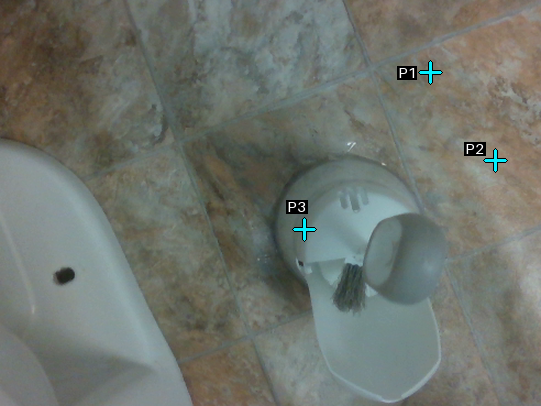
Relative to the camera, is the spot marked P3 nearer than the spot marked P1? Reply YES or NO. YES.
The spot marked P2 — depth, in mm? 616
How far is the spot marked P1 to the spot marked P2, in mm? 100
